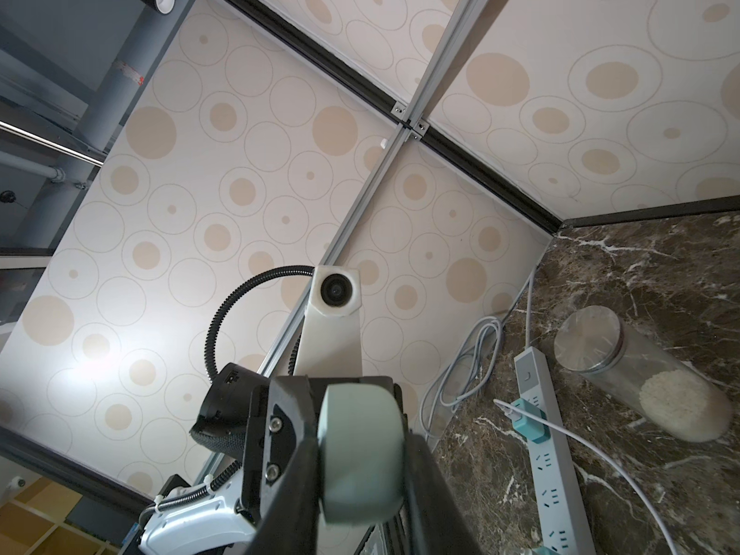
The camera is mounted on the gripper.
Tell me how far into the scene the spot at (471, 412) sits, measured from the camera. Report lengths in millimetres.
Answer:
667 mm
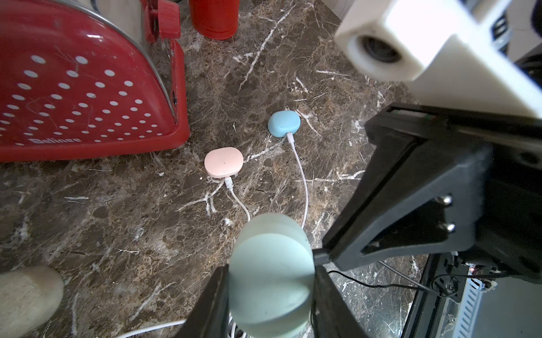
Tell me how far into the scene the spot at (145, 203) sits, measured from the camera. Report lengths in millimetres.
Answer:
272 mm
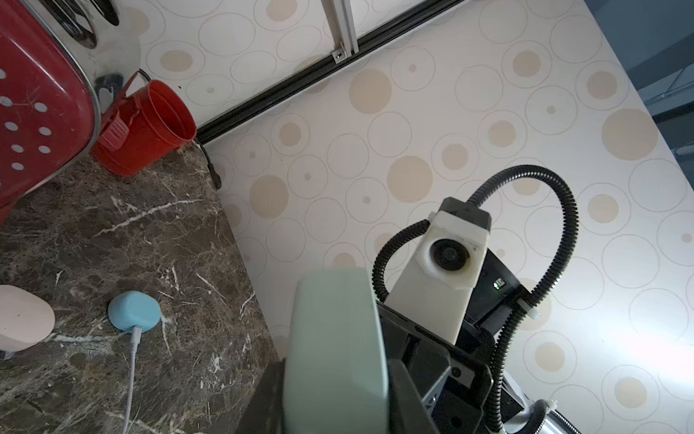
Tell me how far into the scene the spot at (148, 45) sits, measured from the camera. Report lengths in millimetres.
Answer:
511 mm
